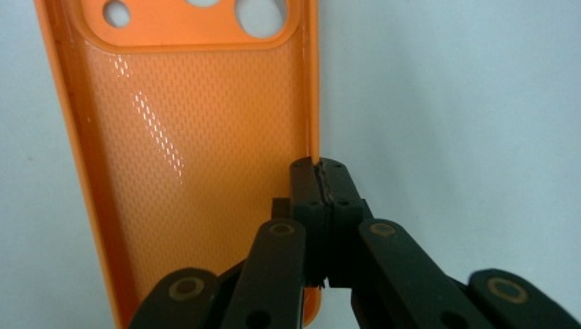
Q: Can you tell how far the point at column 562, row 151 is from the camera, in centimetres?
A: Roughly 13.0 centimetres
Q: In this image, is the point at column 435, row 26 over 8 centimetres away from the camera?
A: Yes
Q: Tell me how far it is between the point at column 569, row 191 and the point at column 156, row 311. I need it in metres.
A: Roughly 0.174 metres
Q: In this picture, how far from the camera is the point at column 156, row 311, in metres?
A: Roughly 0.047 metres
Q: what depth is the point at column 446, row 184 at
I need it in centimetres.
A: Roughly 12.4 centimetres
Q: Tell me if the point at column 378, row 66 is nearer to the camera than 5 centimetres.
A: No
